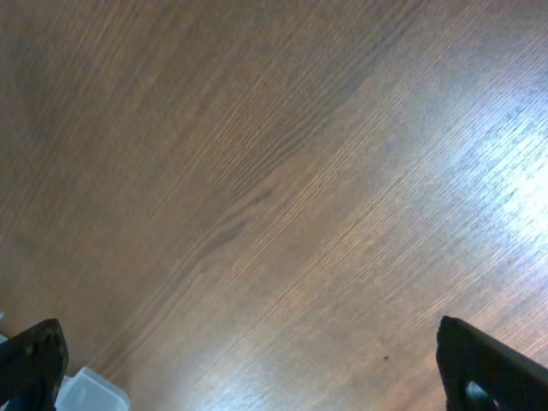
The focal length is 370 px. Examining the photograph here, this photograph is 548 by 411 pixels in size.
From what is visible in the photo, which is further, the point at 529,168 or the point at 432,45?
the point at 529,168

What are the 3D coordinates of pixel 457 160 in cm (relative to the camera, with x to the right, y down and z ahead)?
(14.5, -3.6, 30.6)

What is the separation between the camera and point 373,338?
1.180ft

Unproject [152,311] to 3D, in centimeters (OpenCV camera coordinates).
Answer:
(-12.2, 10.6, 36.3)

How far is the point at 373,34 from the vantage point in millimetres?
281

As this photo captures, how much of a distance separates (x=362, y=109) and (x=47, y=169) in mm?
282

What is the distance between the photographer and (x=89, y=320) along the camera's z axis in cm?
37.1

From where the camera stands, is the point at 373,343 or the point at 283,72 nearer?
the point at 283,72

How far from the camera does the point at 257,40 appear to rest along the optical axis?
0.285 meters

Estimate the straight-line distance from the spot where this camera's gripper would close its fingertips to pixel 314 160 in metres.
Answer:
0.232

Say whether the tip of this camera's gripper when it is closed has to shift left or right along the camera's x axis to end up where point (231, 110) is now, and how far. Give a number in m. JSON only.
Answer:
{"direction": "left", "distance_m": 0.027}

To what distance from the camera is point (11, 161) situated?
12.68 inches

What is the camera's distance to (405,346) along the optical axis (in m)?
0.361

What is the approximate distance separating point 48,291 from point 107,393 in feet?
0.424

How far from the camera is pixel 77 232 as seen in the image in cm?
34.1

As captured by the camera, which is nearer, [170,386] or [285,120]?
[285,120]

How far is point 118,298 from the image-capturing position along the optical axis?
361mm

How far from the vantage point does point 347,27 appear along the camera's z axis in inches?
11.03

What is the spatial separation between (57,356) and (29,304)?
1.152 ft

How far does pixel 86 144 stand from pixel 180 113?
0.302ft

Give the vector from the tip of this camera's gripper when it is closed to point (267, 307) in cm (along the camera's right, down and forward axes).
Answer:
(0.2, 6.3, 26.1)

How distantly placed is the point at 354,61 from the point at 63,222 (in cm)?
29.6

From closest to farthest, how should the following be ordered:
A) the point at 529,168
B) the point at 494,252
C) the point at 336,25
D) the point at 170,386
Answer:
the point at 336,25
the point at 529,168
the point at 494,252
the point at 170,386

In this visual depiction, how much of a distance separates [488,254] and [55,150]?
0.389 m

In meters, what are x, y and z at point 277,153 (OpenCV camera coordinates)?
(0.003, -0.043, 0.310)

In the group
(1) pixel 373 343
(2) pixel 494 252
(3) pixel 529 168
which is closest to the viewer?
(3) pixel 529 168

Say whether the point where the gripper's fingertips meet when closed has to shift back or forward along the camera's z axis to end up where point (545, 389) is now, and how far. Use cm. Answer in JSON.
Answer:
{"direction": "back", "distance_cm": 2.8}
